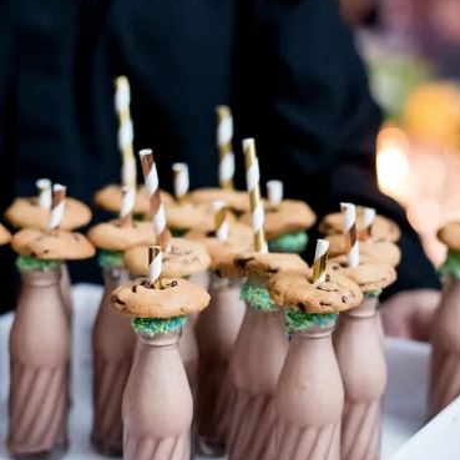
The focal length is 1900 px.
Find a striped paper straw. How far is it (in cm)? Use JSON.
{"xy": [254, 195], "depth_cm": 96.4}
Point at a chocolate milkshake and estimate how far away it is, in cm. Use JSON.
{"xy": [308, 397], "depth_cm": 92.5}
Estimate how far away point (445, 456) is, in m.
0.99
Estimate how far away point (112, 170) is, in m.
1.24
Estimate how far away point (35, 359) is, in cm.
99.2
